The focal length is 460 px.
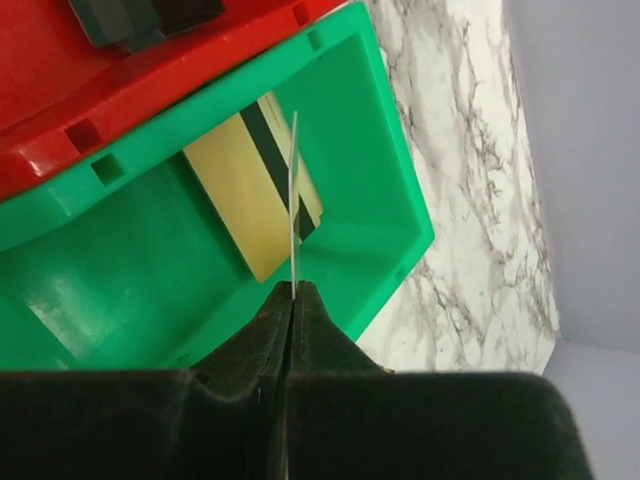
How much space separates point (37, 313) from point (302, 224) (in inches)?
5.21

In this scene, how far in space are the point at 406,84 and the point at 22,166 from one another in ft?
0.950

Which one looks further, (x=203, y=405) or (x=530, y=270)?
(x=530, y=270)

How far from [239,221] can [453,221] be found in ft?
0.802

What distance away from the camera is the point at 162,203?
0.210 m

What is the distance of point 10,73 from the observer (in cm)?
16.2

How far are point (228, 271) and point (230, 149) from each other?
6.4 cm

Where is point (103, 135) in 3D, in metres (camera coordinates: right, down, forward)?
(-0.055, -0.027, 0.116)

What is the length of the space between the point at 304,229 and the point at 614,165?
40.5 centimetres

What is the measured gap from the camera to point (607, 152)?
0.488 m

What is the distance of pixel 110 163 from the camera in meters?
0.119

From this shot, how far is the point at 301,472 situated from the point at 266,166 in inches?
8.20

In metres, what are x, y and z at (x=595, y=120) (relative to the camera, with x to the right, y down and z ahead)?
(0.286, -0.123, 0.475)

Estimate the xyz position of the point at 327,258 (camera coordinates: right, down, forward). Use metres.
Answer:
(0.004, 0.010, 0.244)

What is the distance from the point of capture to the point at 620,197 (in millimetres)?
508

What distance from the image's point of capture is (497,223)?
1.571 feet

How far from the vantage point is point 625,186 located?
1.635ft

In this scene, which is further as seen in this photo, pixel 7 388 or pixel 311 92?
pixel 311 92

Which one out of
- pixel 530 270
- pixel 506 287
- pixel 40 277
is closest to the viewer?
pixel 40 277

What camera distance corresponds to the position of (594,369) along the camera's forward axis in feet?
2.046

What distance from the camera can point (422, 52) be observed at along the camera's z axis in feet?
1.162

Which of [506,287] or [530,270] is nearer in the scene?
[506,287]

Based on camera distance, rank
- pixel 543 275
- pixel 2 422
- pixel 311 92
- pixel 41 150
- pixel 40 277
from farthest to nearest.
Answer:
pixel 543 275, pixel 311 92, pixel 40 277, pixel 41 150, pixel 2 422
